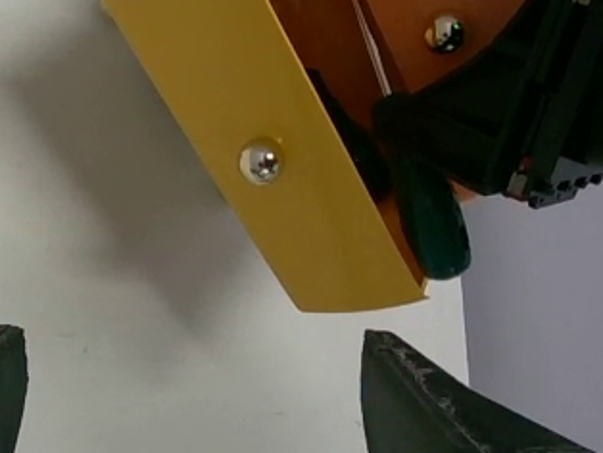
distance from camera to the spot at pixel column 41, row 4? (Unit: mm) 441 millimeters
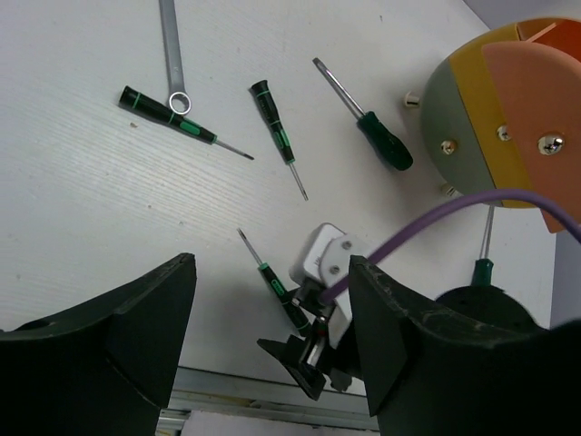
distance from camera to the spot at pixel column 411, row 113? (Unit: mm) 549 millimeters
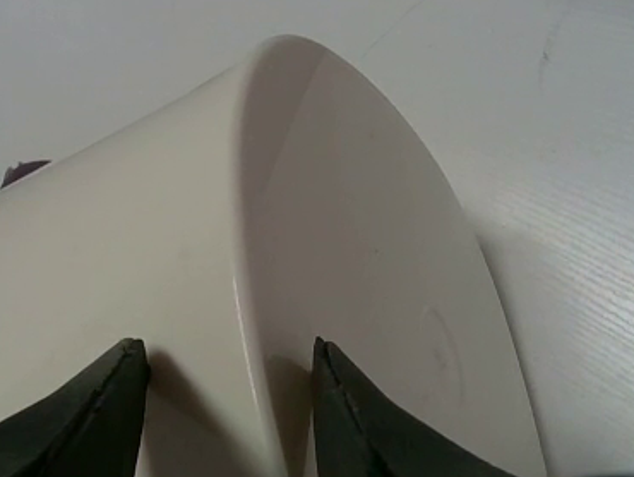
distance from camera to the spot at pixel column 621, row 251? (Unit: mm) 338 millimeters
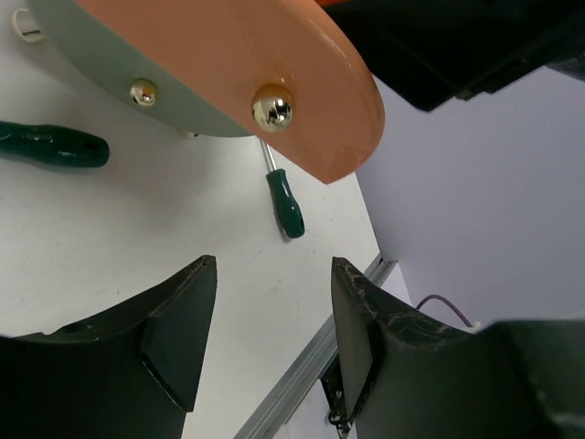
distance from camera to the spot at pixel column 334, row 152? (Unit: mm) 236 millimeters
